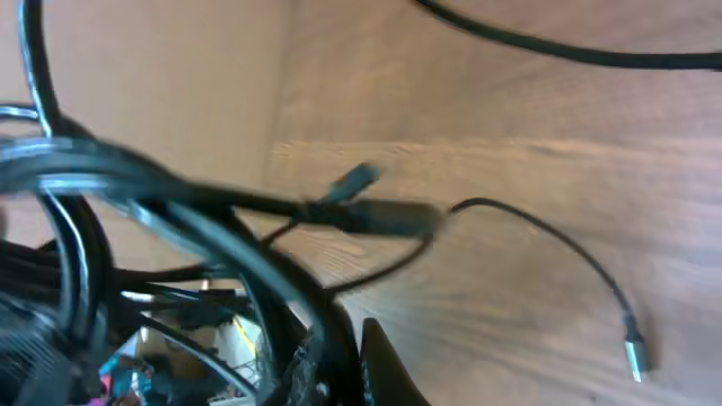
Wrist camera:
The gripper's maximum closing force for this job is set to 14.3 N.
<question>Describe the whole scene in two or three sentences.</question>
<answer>A dense bundle of glossy black cables fills the left side of the view, close to the camera and partly blurred. Behind it is a brown wood-grained surface, where a thin dark cable ends in a small connector with a shiny tip. Some small colourful items are visible at the lower left.</answer>
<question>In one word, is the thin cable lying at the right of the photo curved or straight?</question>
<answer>Curved</answer>
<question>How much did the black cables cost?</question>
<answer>Can't tell from the photo.</answer>
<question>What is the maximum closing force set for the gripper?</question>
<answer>The maximum closing force is set to 14.3 N.</answer>
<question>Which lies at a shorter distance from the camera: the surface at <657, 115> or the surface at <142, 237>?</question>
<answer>the surface at <657, 115></answer>
